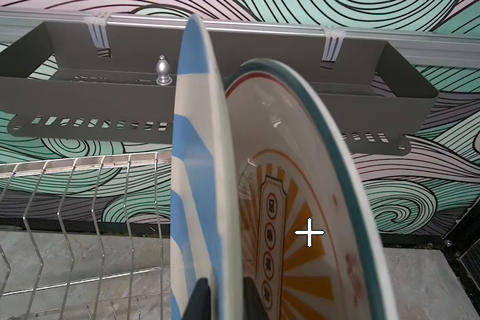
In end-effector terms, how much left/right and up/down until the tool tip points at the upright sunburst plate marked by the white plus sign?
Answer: 1.4 inches right, 0.1 inches up
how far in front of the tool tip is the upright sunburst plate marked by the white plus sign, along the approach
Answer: 0.9 inches
